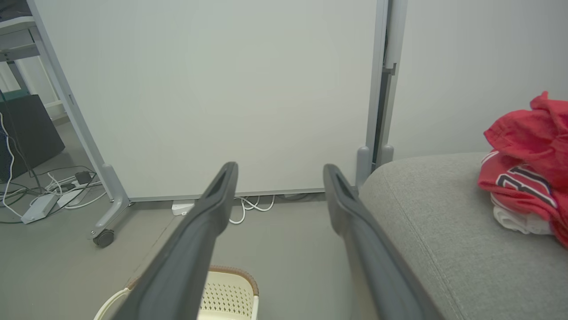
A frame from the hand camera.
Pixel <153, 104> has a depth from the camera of 69 cm.
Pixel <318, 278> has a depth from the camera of 59 cm.
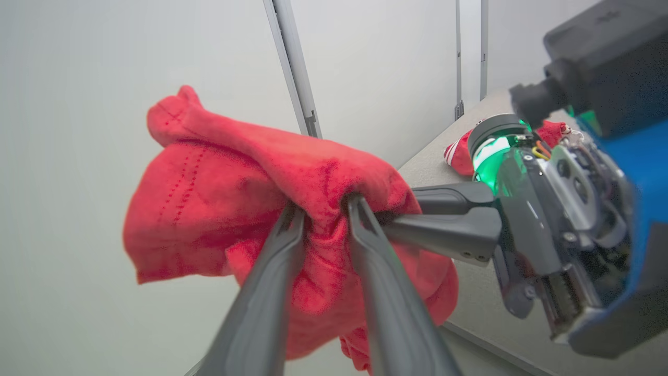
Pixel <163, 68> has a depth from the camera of 46 cm.
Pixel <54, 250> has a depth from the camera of 38 cm.
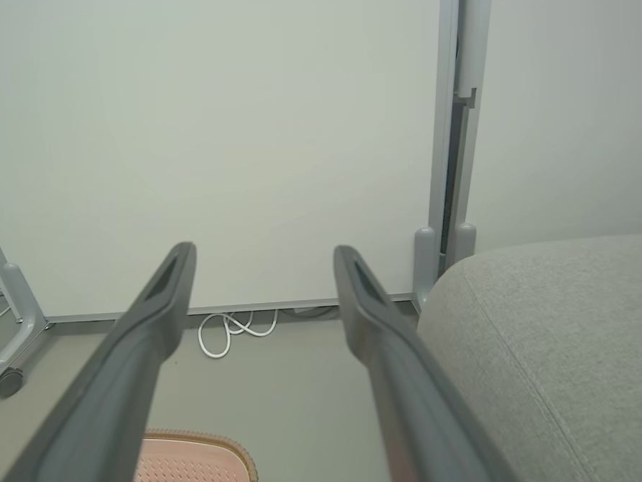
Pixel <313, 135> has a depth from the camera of 65 cm.
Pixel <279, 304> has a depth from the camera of 82 cm.
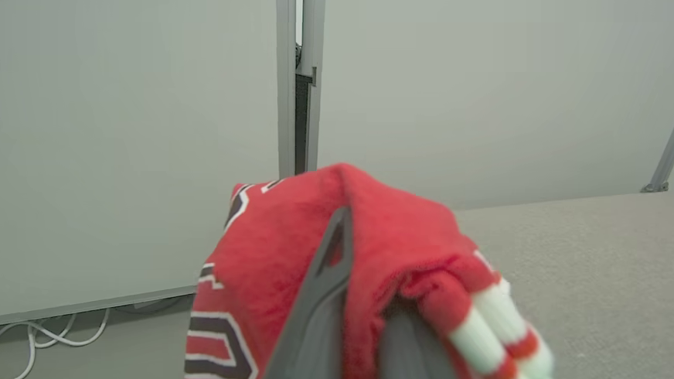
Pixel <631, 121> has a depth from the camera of 94 cm.
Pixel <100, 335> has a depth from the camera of 74 cm.
